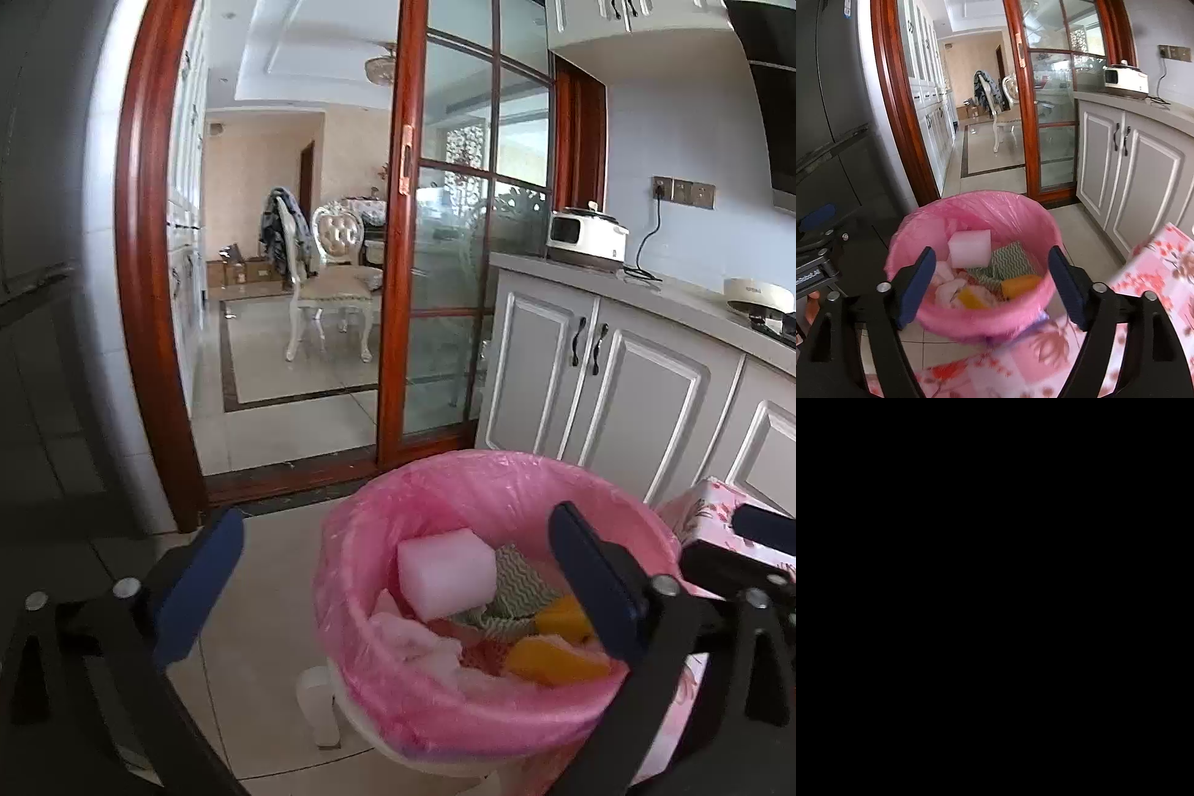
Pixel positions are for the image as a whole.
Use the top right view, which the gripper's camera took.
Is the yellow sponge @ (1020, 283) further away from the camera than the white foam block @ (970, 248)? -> No.
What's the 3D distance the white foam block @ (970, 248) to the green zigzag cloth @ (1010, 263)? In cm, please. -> About 7.7 cm.
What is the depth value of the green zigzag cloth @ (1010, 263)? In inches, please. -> About 12.5 in.
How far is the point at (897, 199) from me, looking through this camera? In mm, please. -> About 1078 mm.
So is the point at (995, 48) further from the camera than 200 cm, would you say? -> Yes.
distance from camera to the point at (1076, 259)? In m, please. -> About 0.926 m.
